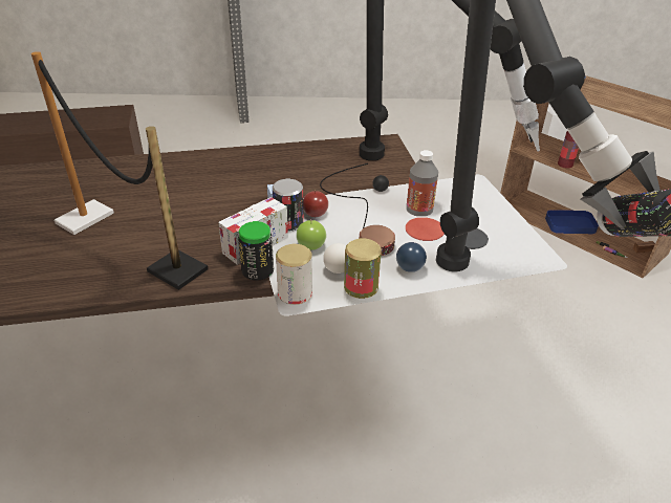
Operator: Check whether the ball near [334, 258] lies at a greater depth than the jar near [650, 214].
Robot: yes
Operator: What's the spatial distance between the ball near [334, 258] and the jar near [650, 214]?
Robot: ~0.62 m
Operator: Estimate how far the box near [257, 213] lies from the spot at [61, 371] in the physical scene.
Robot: ~1.04 m
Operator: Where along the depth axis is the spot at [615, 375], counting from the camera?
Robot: ~1.93 m
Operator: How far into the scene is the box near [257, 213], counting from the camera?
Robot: ~1.33 m
